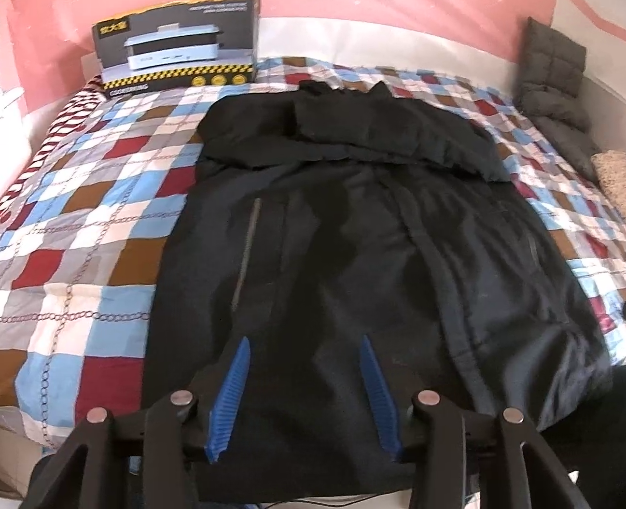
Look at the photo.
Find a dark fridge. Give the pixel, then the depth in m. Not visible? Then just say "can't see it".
can't see it
Find a bed and give the pixel. Not visible? Then just say "can't see it".
(66, 221)
I want to know how far the spot at pixel (107, 276) is from the camera.
0.249 m
